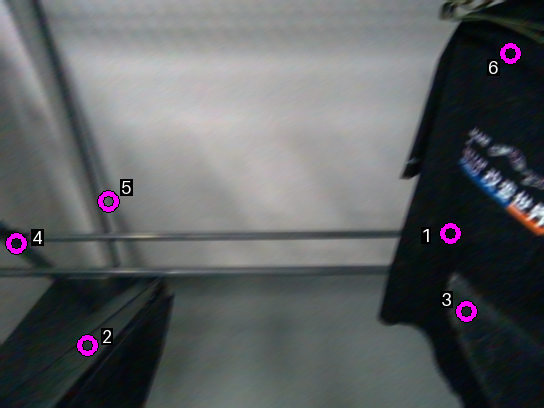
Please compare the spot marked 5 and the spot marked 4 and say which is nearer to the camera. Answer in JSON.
{"value": "spot marked 4"}
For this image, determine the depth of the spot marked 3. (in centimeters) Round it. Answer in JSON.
{"value_cm": 9}
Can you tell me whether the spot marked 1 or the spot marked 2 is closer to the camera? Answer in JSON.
{"value": "spot marked 2"}
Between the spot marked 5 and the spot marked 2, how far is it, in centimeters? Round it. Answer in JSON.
{"value_cm": 155}
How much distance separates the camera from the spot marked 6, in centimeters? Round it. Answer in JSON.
{"value_cm": 52}
